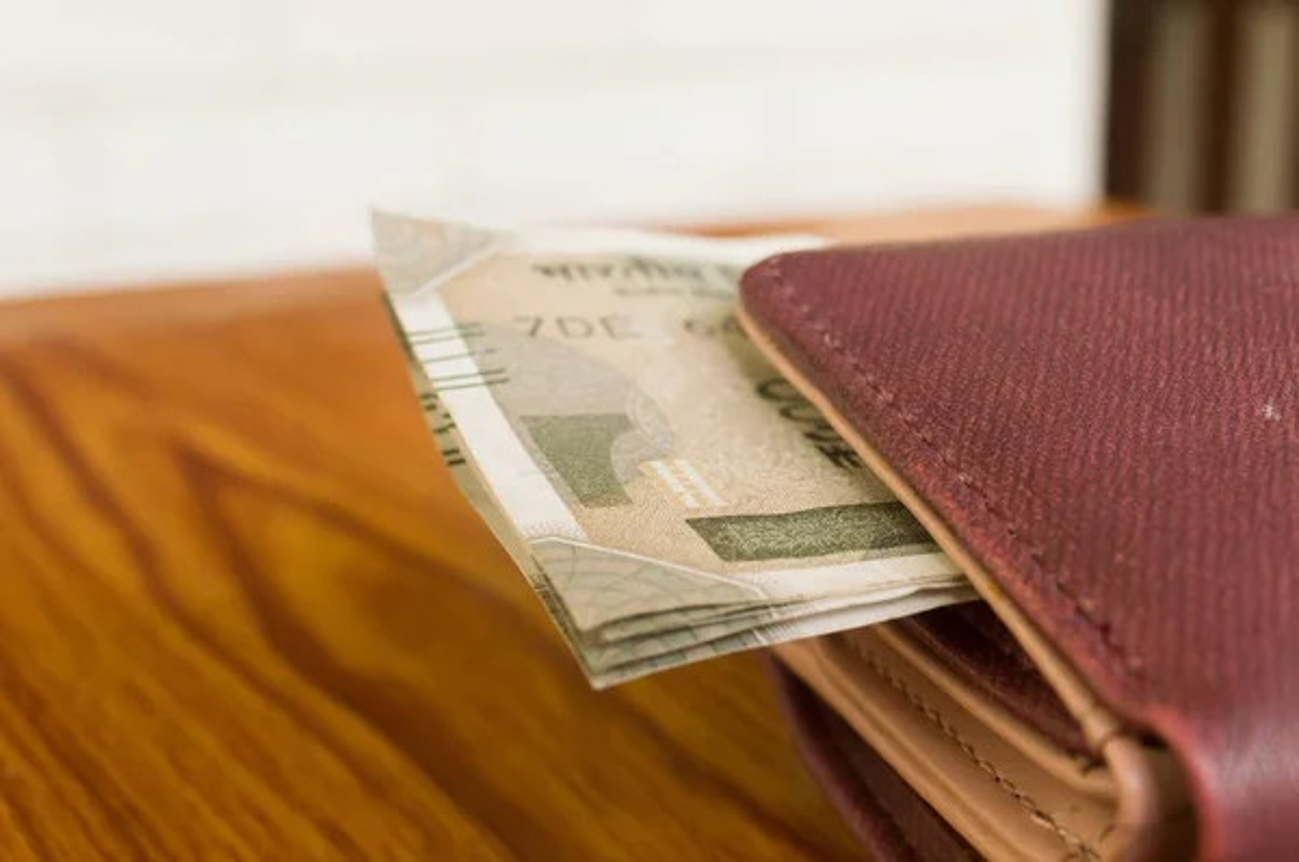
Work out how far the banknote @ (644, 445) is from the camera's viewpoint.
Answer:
Maybe 23.1 cm.
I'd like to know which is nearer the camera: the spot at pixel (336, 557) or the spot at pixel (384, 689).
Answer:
It looks like the spot at pixel (384, 689) is nearer.
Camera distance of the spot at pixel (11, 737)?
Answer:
Approximately 24.2 cm.
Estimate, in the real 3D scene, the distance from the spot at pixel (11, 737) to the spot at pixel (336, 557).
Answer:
Close to 6.4 cm.
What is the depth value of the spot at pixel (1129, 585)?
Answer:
That's 18.6 cm.
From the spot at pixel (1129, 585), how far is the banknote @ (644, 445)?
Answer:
Just about 6.2 cm.
